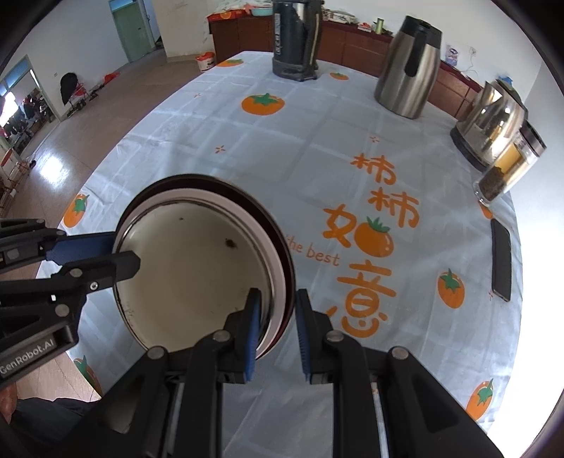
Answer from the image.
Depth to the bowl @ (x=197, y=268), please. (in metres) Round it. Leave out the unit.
0.14
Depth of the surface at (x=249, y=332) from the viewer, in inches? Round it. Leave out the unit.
3
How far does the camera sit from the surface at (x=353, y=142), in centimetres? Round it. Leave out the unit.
33
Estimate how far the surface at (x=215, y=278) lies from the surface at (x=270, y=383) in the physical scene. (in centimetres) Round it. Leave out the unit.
14
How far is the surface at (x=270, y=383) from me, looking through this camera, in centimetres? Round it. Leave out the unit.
20
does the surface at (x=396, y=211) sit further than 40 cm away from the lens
no
